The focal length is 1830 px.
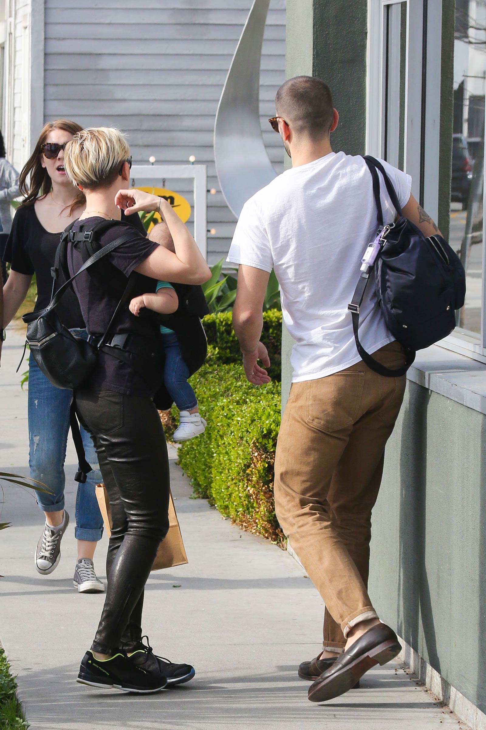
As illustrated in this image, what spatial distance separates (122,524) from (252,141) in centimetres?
1075

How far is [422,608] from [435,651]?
27 centimetres

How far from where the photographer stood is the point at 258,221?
587 centimetres

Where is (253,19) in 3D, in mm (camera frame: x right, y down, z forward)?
(86, -2836, 15047)

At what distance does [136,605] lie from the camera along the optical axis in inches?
249

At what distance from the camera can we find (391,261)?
561cm

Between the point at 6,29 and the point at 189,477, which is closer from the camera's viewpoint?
the point at 189,477

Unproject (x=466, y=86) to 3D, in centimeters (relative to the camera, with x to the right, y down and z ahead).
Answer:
(86, -107, 704)

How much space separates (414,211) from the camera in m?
6.11

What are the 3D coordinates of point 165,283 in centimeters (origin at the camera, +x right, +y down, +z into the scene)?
(-25, -26, 595)

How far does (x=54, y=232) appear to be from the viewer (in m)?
7.88

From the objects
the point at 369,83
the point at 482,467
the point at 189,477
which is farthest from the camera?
the point at 189,477

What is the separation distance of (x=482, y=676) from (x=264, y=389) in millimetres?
6435

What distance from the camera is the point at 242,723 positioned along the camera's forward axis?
19.6ft

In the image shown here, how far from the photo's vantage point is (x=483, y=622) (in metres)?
5.41

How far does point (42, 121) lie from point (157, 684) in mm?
18363

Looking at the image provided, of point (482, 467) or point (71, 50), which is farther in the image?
point (71, 50)

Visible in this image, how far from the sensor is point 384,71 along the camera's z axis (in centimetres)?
822

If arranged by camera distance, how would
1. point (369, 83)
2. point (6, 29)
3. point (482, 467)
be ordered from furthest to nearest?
point (6, 29)
point (369, 83)
point (482, 467)

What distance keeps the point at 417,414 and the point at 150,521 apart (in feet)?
3.68

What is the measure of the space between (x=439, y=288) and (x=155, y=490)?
1.18m

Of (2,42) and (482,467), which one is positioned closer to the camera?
(482,467)

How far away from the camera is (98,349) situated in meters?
5.98
